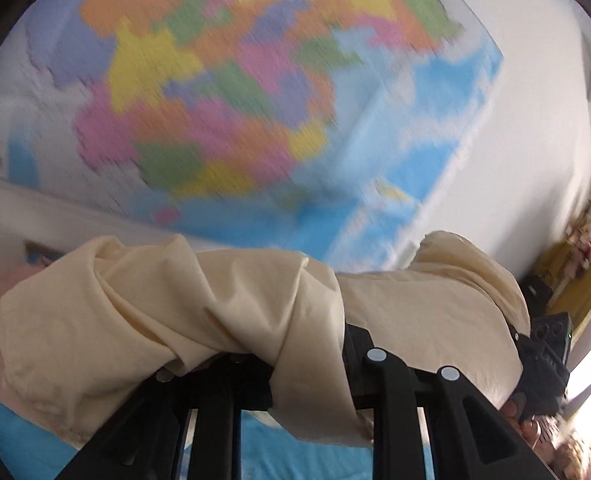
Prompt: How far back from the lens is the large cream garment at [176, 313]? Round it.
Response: 8 centimeters

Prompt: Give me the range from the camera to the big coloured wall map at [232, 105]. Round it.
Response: 27 centimeters

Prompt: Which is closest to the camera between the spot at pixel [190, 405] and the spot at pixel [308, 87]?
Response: The spot at pixel [190, 405]

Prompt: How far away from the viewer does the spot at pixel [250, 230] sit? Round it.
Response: 38 centimeters

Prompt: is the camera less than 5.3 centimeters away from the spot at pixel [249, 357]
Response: No

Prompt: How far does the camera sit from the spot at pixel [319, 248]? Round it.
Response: 45 centimeters

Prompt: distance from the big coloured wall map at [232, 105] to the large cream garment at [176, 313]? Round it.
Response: 27 centimeters

